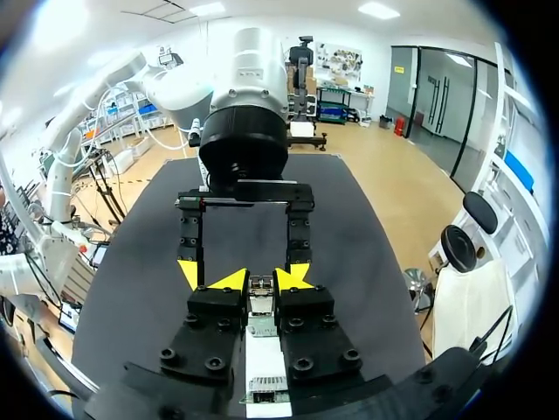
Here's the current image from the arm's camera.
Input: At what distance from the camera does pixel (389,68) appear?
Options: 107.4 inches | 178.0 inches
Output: 107.4 inches
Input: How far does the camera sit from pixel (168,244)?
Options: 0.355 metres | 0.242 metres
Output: 0.355 metres
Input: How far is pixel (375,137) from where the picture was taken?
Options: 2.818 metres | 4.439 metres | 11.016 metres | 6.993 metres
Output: 2.818 metres
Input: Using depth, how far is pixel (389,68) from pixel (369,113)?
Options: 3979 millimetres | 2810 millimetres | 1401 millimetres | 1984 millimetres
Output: 1401 millimetres
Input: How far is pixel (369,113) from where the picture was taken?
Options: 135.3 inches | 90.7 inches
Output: 135.3 inches
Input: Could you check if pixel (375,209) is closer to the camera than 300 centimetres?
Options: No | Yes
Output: Yes
